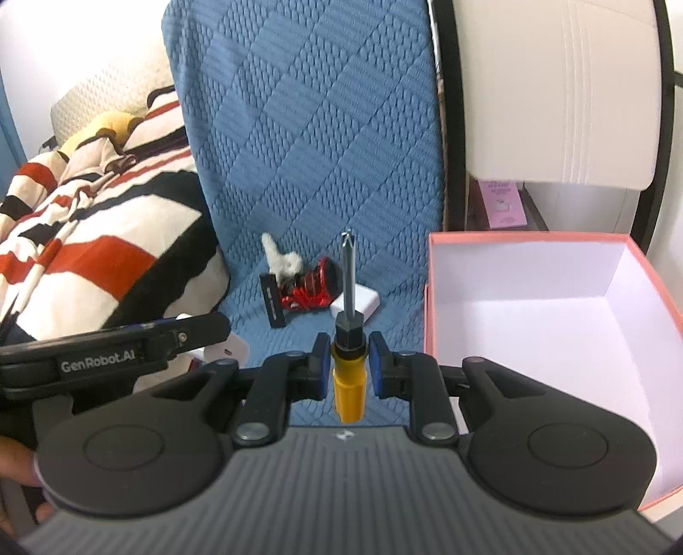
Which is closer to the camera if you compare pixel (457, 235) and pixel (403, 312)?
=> Pixel (457, 235).
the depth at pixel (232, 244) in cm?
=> Approx. 50.3 centimetres.
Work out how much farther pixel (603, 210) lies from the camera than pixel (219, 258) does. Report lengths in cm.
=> Approx. 8.4 centimetres.
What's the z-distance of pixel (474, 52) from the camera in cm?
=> Approx. 25.9 centimetres.
